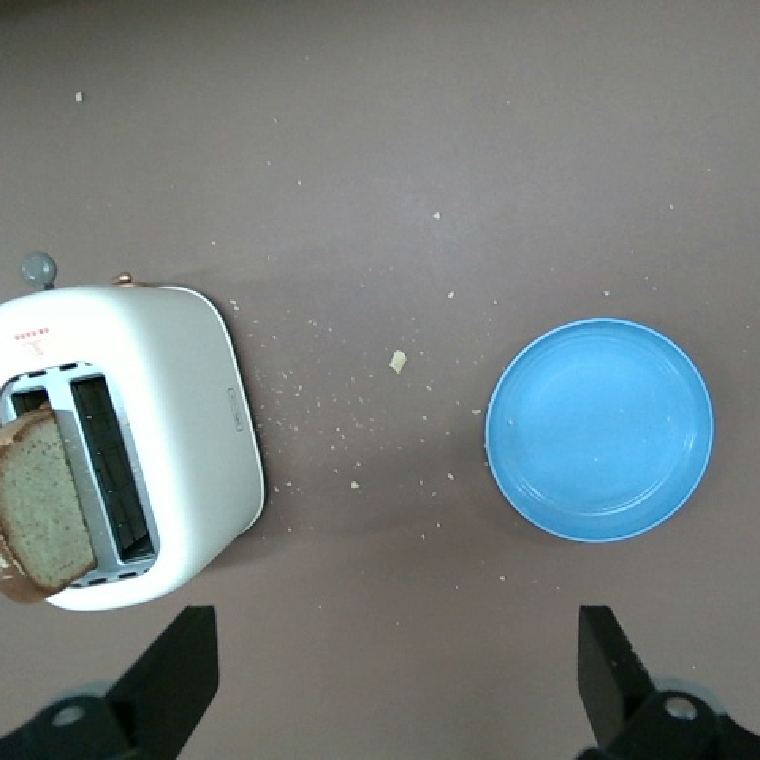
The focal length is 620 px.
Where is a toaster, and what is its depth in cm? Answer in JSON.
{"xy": [133, 363], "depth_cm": 40.1}
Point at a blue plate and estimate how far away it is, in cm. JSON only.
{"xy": [600, 426], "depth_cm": 55.0}
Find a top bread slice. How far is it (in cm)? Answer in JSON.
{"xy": [16, 497], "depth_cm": 35.5}
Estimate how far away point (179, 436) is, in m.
0.419
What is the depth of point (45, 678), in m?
0.599
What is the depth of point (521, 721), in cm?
59.2
